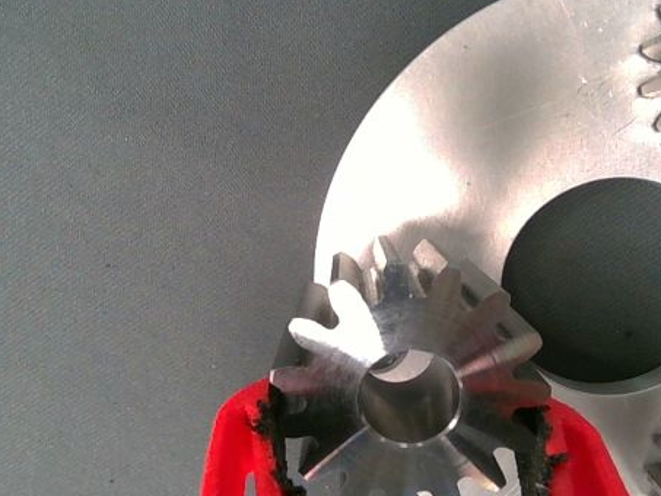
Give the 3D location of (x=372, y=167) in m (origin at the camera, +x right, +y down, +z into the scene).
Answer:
(0.009, -0.018, 0.124)

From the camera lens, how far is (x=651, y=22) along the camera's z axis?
4.41 inches

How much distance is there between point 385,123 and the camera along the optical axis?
12.3 cm

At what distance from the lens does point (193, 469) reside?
15.0 centimetres

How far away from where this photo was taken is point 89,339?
0.147m

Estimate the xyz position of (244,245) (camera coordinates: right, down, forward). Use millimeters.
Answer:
(-21, 0, 139)

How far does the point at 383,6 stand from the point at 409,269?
0.068 m

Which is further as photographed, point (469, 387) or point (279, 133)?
point (279, 133)

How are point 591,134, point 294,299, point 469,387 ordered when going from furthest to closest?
1. point 294,299
2. point 591,134
3. point 469,387

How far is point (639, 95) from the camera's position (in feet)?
0.377

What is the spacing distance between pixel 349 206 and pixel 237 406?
5.6 cm

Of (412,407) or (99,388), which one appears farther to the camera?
(99,388)

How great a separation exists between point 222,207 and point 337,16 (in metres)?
0.051

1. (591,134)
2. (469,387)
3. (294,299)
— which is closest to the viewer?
(469,387)

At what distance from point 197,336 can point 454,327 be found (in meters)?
0.081

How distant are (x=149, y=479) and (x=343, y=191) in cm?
9.5

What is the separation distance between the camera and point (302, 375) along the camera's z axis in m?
0.085

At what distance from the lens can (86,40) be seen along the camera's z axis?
13.5 cm

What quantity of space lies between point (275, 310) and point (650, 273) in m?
0.089

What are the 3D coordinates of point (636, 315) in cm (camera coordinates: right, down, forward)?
(7.1, 1.6, 13.0)

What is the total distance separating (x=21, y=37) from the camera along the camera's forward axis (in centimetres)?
13.7

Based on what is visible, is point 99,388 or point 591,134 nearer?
point 591,134

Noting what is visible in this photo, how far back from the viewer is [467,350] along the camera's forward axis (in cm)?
8.3
